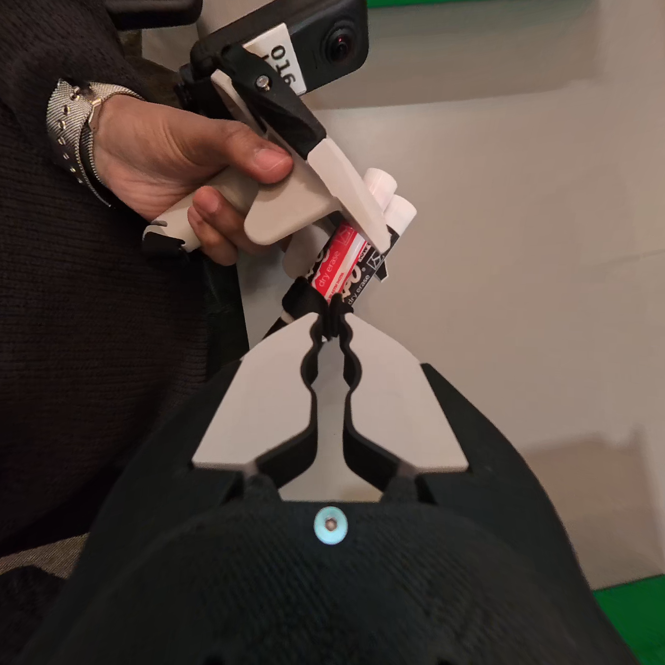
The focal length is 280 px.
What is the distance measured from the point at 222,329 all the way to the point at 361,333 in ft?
0.629

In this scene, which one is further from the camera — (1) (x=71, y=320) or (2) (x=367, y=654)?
(1) (x=71, y=320)

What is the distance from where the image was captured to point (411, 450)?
6.8cm

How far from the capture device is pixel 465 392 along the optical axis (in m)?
0.257

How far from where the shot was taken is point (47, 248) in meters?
0.176

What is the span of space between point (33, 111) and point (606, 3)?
47.1cm

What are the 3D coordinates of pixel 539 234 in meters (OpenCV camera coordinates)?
(0.191, -0.091, 0.259)

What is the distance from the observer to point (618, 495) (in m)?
0.261

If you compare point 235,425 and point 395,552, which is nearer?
point 395,552

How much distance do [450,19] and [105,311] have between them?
387 mm

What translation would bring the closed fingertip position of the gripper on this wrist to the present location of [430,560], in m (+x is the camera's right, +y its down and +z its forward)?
(0.017, 0.045, -0.099)

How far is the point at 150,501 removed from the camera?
5.7cm

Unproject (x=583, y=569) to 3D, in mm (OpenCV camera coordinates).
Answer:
(234, 221, 260)

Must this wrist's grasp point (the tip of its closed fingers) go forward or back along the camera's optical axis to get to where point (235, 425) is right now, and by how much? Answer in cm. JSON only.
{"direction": "back", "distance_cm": 7.3}

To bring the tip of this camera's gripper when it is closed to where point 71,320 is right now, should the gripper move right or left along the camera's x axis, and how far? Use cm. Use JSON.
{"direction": "left", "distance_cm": 17.2}

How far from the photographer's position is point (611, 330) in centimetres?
26.1

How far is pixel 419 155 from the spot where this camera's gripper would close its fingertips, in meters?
0.206

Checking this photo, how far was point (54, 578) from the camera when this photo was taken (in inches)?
9.32

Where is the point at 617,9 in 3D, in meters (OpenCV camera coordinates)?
(0.264, -0.299, 0.258)

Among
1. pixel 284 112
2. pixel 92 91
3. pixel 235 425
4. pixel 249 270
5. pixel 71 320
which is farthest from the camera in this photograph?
pixel 249 270

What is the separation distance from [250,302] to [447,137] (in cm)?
23.5

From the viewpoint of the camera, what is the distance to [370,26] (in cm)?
25.3

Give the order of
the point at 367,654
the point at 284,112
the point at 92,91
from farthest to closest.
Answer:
the point at 92,91, the point at 284,112, the point at 367,654

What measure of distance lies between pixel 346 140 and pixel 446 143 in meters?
0.093

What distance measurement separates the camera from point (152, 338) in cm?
22.7

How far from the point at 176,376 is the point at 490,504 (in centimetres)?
25.6

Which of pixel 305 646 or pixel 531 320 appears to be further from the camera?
pixel 531 320
